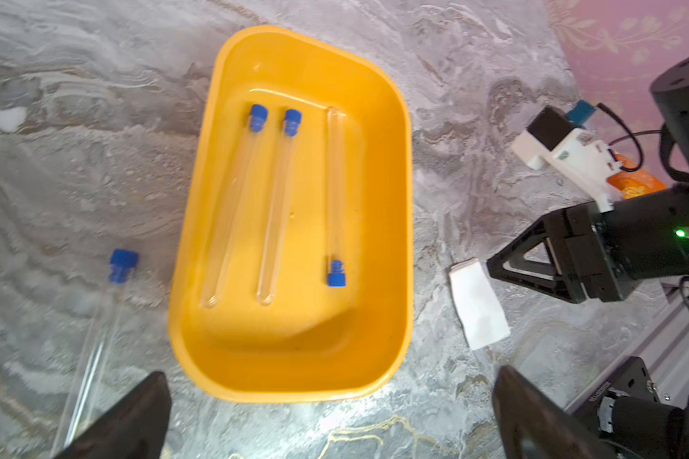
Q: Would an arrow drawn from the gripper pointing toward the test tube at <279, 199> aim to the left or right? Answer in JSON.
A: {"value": "left"}
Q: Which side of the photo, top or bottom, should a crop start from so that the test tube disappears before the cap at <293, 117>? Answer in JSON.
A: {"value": "bottom"}
